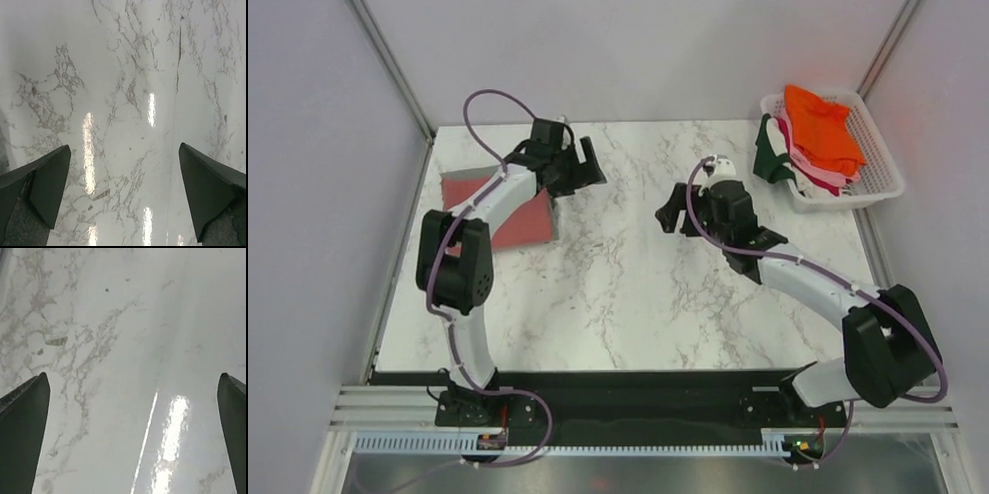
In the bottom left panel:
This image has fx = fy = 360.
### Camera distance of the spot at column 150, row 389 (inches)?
The depth is 12.1 inches.

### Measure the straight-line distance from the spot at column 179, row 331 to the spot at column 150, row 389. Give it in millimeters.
The distance is about 55 millimeters.

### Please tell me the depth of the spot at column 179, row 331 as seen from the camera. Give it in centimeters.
It's 30.0 centimeters away.

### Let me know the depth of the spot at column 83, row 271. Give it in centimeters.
Estimated at 35.2 centimeters.

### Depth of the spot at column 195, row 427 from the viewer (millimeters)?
Estimated at 286 millimeters.

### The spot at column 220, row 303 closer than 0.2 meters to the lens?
no

